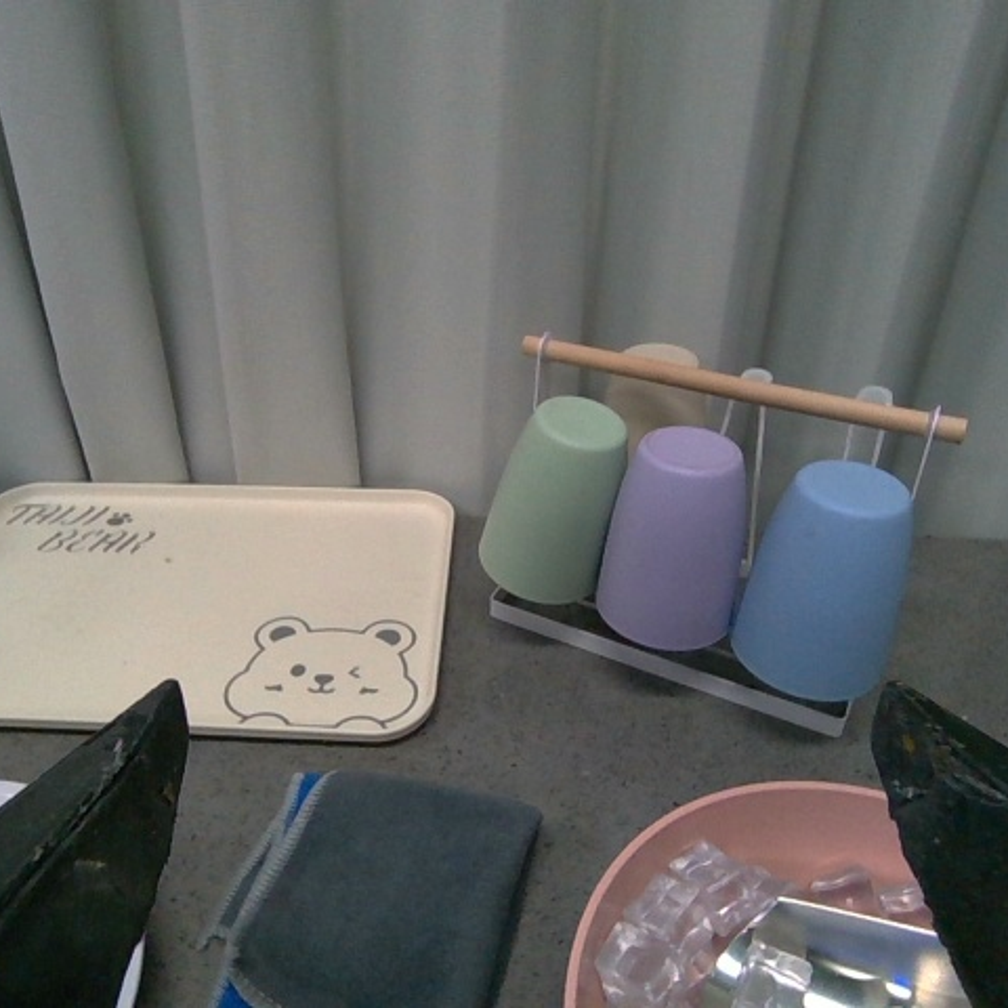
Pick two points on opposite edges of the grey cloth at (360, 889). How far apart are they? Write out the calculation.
Actual span ≈ 13.4 cm
Endpoints: (234, 889), (519, 889)
Span in the image = 519 - 234 = 285 px
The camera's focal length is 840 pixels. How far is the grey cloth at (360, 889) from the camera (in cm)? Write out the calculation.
Distance = focal length * actual span / span in the image = 840 * 13.4 / 285 = 39.5 cm
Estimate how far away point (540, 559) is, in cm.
49.4
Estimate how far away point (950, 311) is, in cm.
62.8
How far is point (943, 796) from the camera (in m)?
0.087
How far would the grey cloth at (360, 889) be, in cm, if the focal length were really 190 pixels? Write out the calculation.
Distance = focal length * actual span / span in the image = 190 * 13.4 / 285 = 8.9 cm
